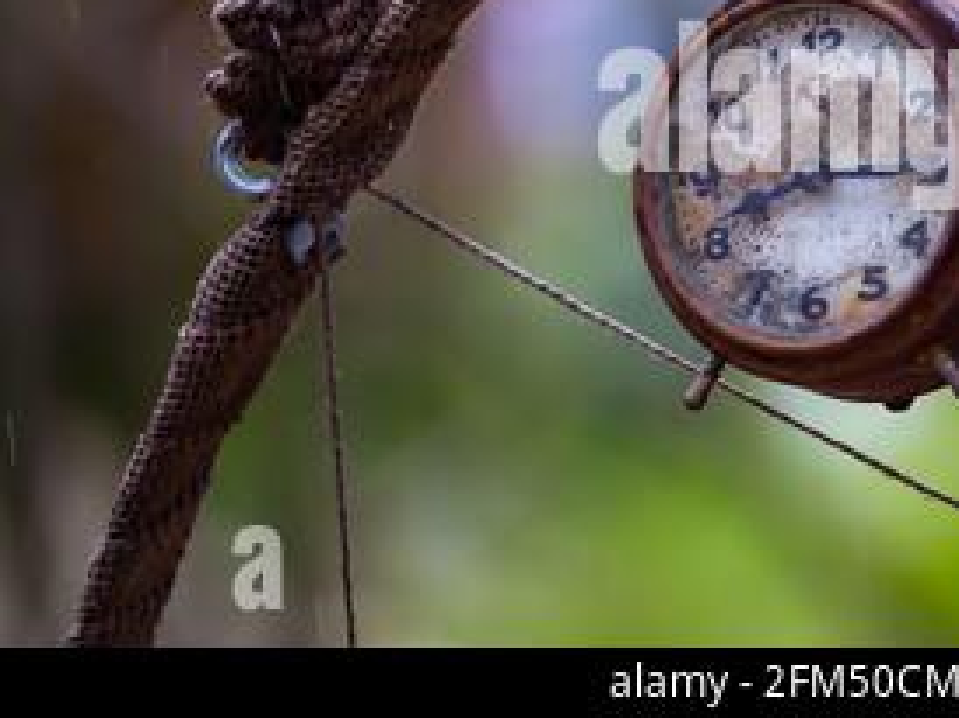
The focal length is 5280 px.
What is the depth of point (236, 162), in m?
1.432
